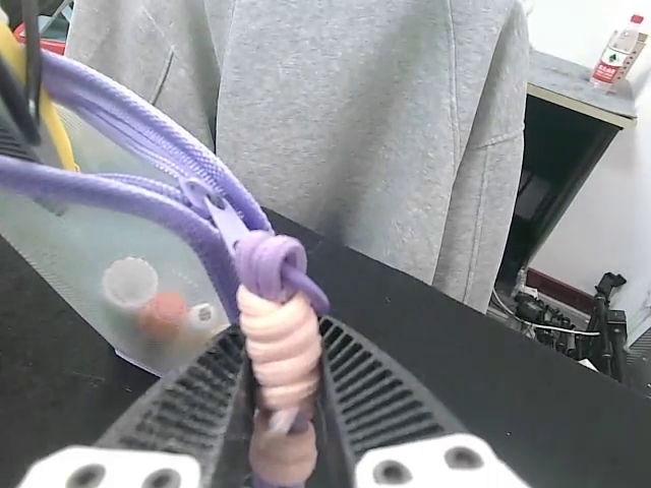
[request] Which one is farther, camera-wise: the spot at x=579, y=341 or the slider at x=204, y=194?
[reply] Between the spot at x=579, y=341 and the slider at x=204, y=194, the more distant from the lens is the spot at x=579, y=341.
